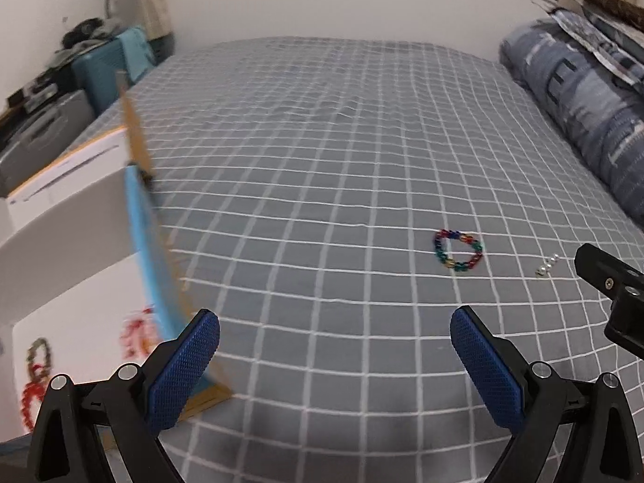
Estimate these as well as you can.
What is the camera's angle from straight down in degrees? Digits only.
41

